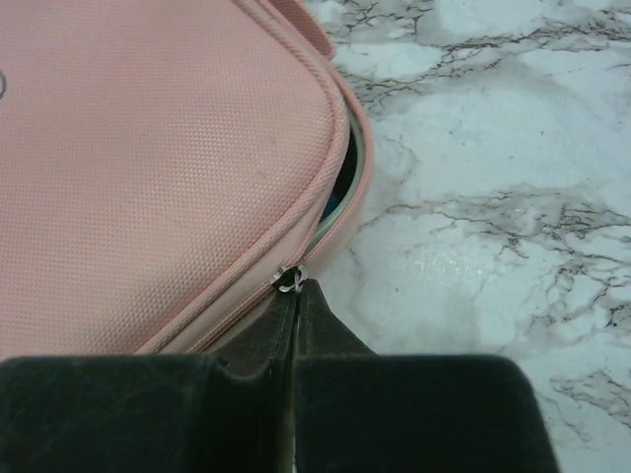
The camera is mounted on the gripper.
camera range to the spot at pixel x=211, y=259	12 cm
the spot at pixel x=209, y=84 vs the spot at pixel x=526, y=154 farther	the spot at pixel x=526, y=154
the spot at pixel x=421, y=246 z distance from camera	22 cm
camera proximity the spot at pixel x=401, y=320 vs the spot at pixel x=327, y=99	the spot at pixel x=327, y=99
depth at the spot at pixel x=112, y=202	13 cm
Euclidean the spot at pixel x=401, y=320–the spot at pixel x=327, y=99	13 cm
